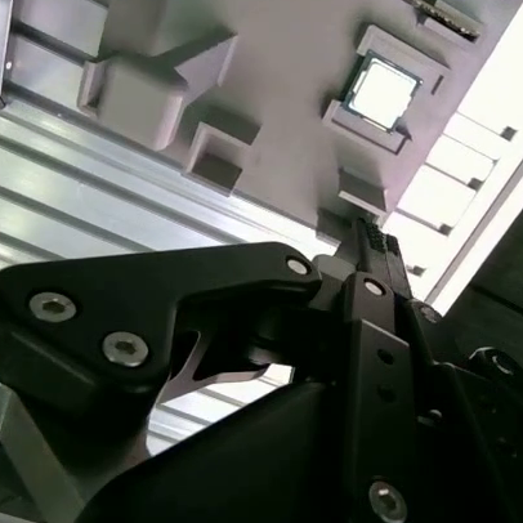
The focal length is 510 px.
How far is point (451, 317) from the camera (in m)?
1.450
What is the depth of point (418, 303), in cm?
13.4
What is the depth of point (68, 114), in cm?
34.5
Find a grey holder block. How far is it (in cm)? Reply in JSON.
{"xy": [138, 95], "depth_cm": 19.5}
